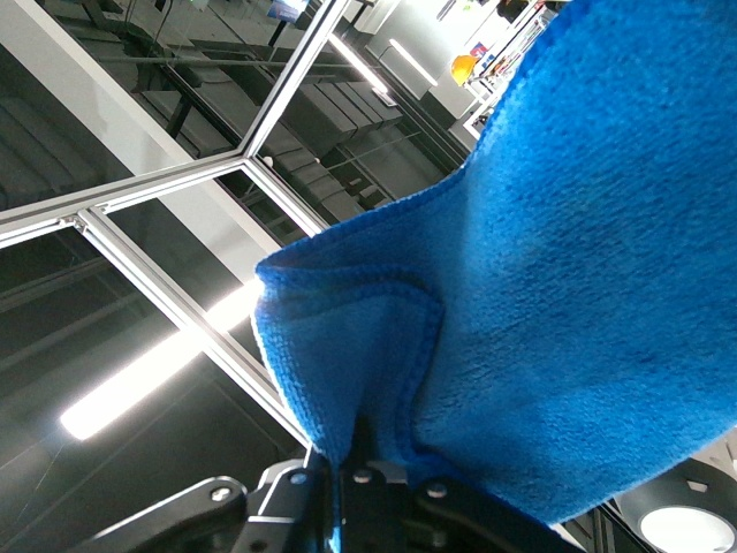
Input: From the camera, how far is the surface at (438, 342), in cm?
Output: 14.3 centimetres.
Input: From the camera, how far is the towel at (553, 264), in cm?
Output: 12.2 centimetres.
Input: From the camera, how far is the surface at (690, 519), in cm?
Output: 34.3 centimetres.
Input: From the camera, how far is the surface at (641, 349), in cm?
Output: 12.5 centimetres.
Input: From the camera, how far is the surface at (352, 365), in cm?
Output: 13.9 centimetres.
Input: From the camera, how far is the surface at (517, 255), in cm?
Output: 12.4 centimetres.
Input: Of the surface at (595, 486) and the surface at (311, 52), is the latter farther from the camera?
Output: Yes.
Input: The towel at (553, 264) to the surface at (352, 365), how far, in cm?
Output: 6.6 centimetres.
